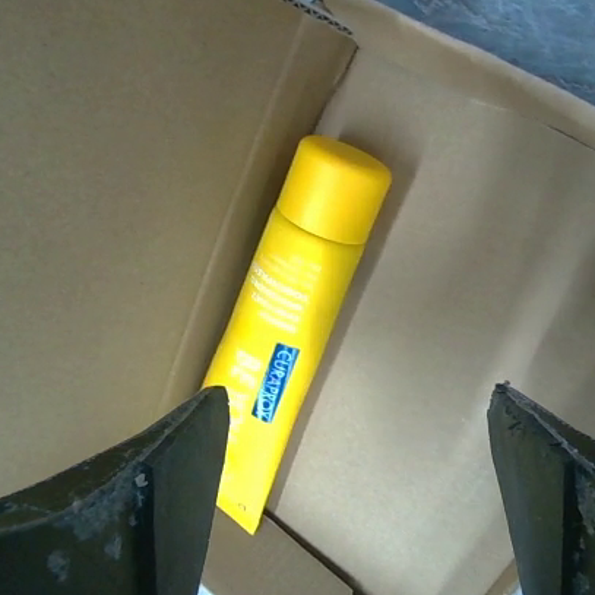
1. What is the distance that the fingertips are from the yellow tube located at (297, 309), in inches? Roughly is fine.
2 inches
